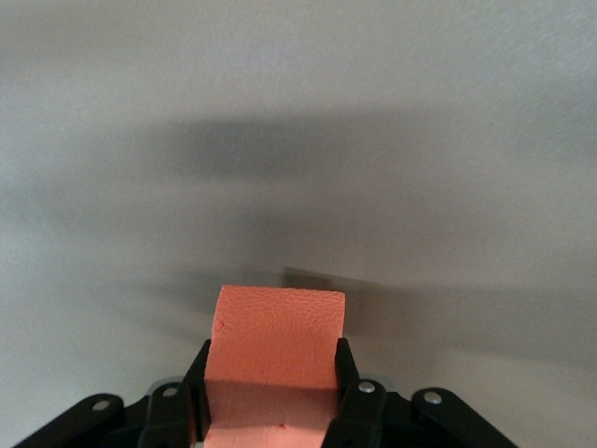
Q1. Given 12 centimetres, is pixel (286, 213) nearer the camera than that?
A1. no

Q2. Need depth of pixel (537, 14) from the camera. A rough figure will do. Spell it out.
A2. thirteen centimetres

Q3. depth from camera for pixel (140, 357)
A rough figure will do. Spell it out.
A3. twenty-three centimetres

